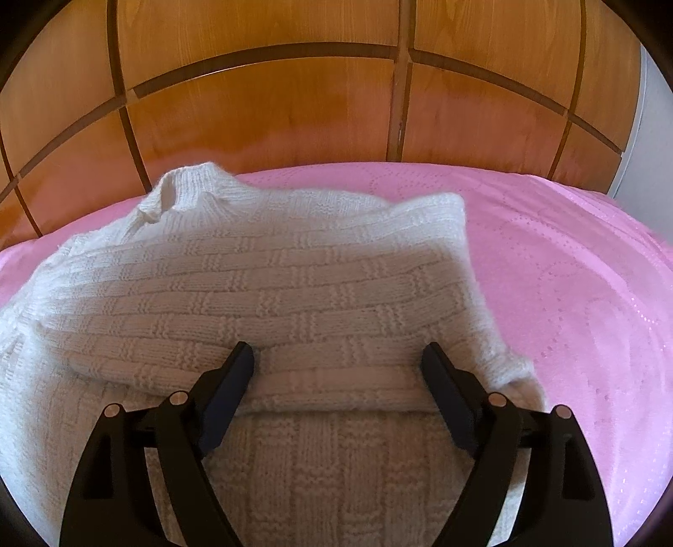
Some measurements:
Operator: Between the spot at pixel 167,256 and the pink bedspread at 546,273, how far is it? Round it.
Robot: 33 cm
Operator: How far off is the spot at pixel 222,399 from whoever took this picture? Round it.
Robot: 8 cm
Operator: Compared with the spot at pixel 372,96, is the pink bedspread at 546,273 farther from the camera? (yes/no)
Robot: No
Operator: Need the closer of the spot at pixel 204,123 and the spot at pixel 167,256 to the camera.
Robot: The spot at pixel 167,256
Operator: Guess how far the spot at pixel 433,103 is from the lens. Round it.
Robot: 30 cm
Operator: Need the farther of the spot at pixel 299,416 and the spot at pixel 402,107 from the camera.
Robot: The spot at pixel 402,107
